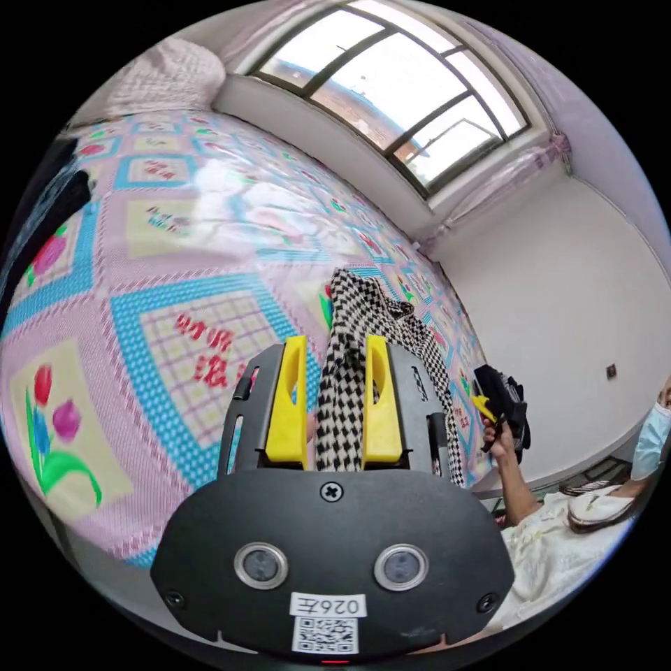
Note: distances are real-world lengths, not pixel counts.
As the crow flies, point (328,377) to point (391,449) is 9.4 inches.
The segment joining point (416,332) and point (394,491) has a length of 23.1 inches.
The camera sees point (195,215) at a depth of 10.5 inches.
